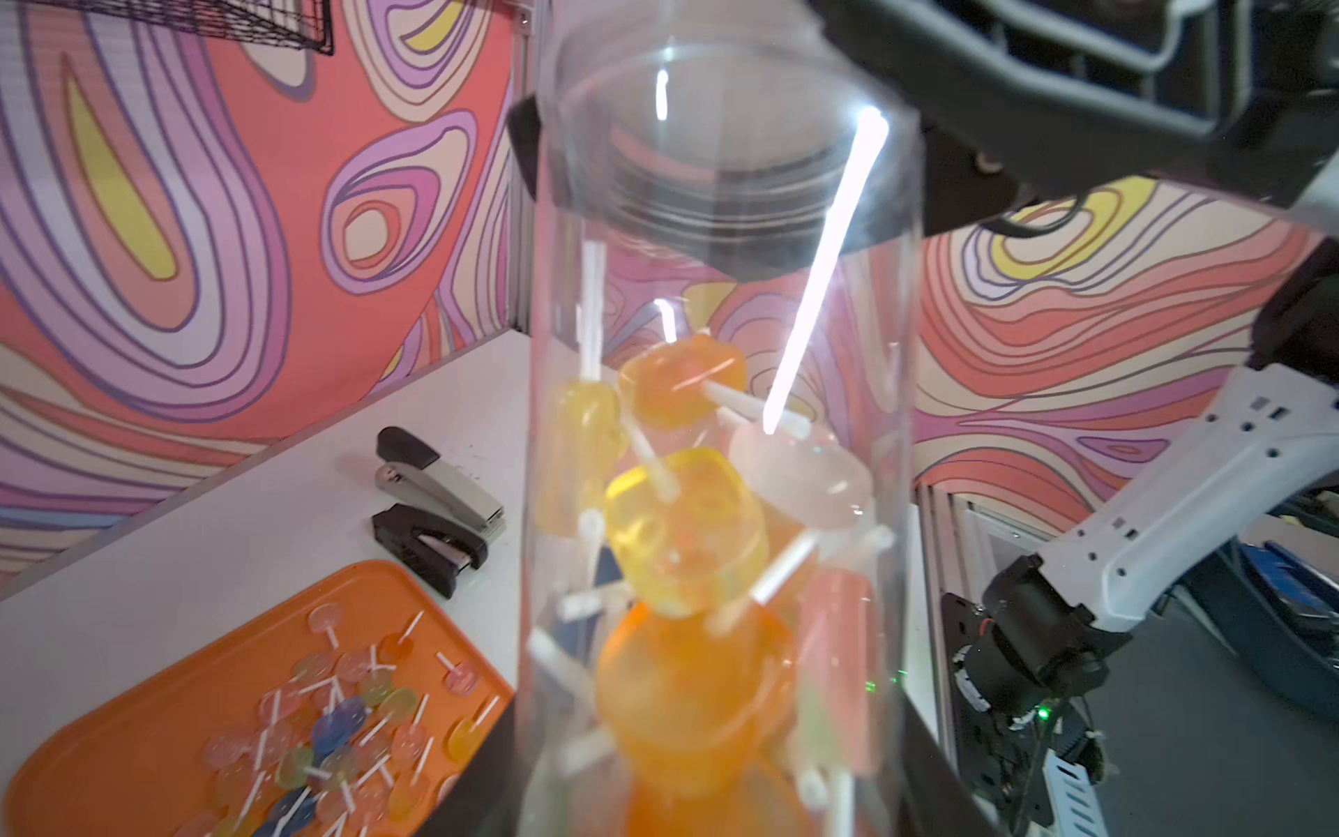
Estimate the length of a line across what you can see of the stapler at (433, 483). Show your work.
Physical size ~ 15.0 cm
Opposite edges: (377, 449), (503, 527)
Size in the image = sqrt((503 - 377)**2 + (527 - 449)**2) = 148 px
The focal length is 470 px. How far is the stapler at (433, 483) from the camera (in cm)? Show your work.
Distance = focal length * physical size / size in the image = 470 * 15.0 / 148 = 47.6 cm
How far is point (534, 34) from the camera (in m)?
0.672
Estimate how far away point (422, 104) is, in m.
0.574
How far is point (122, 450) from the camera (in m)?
0.415
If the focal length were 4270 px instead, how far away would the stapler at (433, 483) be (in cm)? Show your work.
Distance = focal length * physical size / size in the image = 4270 * 15.0 / 148 = 432.8 cm
